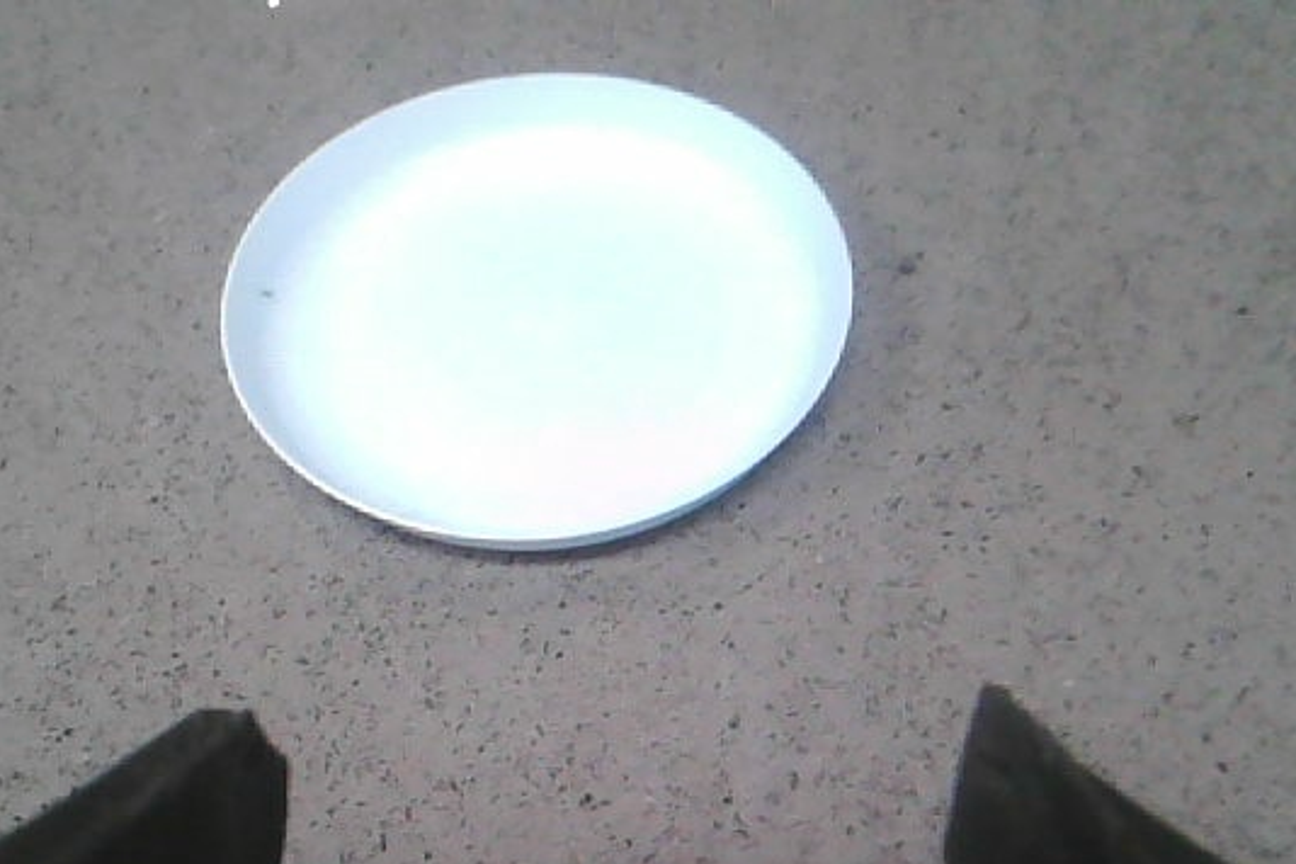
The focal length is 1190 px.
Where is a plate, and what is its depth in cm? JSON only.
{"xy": [537, 304], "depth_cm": 37.1}
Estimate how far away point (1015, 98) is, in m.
0.412
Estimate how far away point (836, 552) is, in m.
0.318
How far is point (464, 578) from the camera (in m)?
0.319
